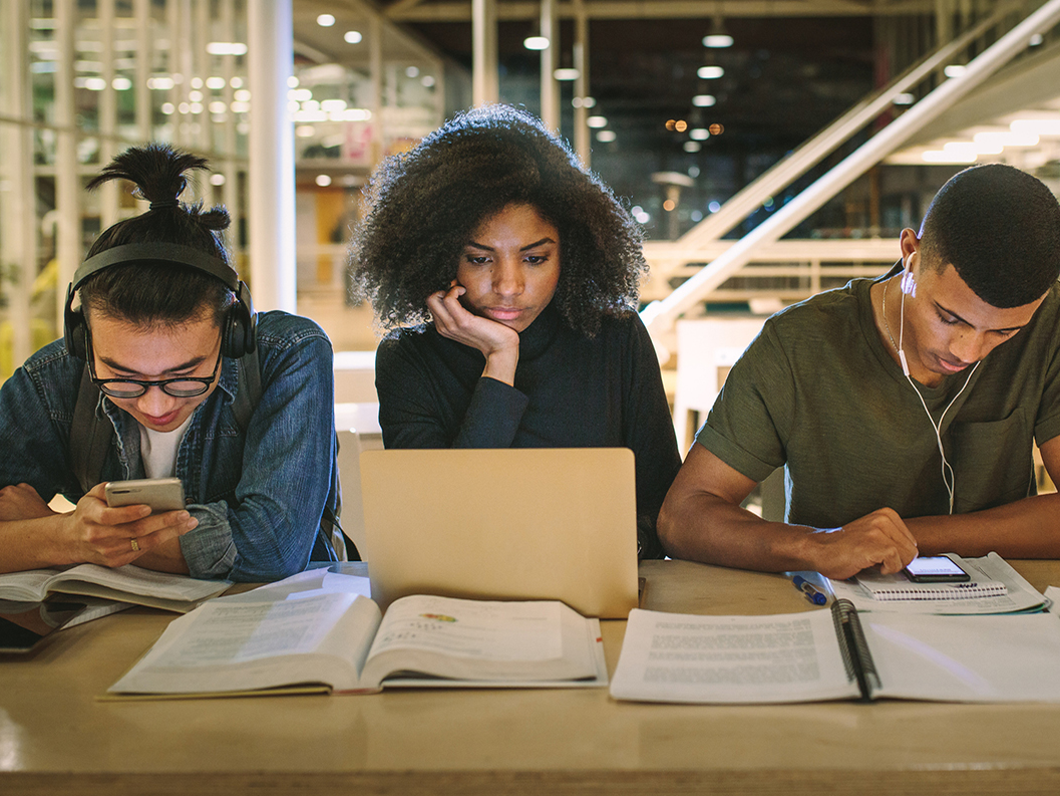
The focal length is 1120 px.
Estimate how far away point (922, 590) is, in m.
1.323
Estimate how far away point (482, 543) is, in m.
1.260
